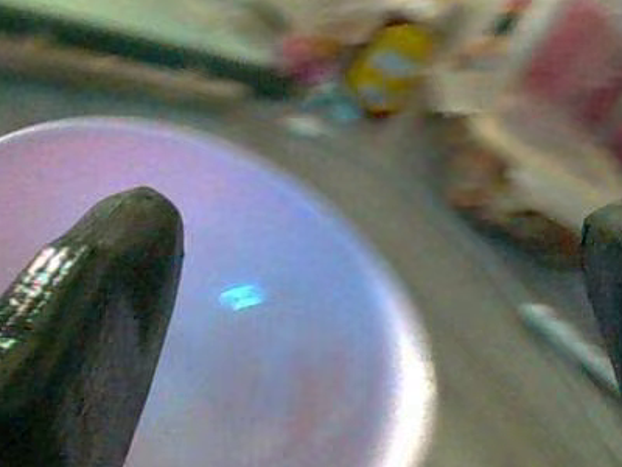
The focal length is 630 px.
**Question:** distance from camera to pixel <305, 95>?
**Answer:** 0.448 metres

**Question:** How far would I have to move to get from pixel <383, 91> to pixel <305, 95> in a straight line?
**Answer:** 0.060 metres

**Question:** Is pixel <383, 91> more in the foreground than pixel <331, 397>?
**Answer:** No

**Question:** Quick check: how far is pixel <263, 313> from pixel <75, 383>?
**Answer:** 0.152 metres

